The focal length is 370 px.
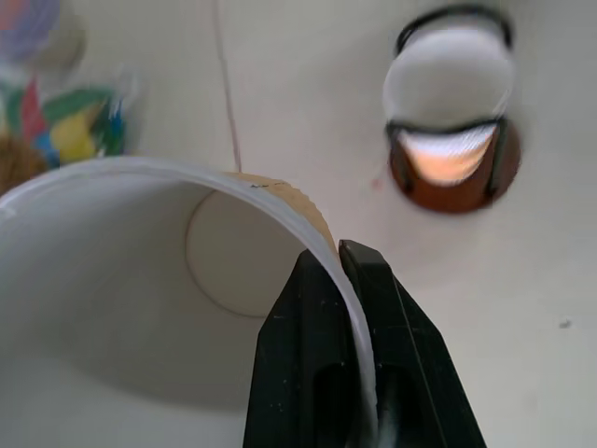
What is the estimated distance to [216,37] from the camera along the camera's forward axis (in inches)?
17.29

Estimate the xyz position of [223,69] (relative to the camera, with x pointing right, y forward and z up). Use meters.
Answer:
(-0.087, 0.424, 0.180)

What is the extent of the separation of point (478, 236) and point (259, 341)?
26.6cm

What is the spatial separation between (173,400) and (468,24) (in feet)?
0.78

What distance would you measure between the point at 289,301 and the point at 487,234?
260 mm

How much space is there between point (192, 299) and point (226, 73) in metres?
0.35

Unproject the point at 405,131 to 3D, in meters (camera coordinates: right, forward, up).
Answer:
(0.061, 0.208, 0.053)

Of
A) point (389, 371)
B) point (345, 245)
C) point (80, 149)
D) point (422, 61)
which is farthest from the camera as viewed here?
point (80, 149)

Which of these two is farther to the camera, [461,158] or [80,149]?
[80,149]

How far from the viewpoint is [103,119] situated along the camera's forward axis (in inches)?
16.09

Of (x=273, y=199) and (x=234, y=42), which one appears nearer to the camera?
(x=273, y=199)

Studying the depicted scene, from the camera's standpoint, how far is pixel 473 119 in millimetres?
206

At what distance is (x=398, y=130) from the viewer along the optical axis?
0.700 ft

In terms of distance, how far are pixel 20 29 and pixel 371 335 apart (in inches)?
22.33

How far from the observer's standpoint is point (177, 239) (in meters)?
0.14

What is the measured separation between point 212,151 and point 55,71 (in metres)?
0.27

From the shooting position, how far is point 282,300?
6.8cm

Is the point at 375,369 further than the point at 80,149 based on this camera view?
No

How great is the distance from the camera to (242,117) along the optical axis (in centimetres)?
39.5

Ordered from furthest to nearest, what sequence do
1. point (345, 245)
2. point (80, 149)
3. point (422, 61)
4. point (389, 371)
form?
point (80, 149)
point (422, 61)
point (345, 245)
point (389, 371)

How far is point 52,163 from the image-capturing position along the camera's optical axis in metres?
0.39

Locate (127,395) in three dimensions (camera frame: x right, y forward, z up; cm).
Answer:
(-4.9, 10.4, -4.9)

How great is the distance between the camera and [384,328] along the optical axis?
62 millimetres
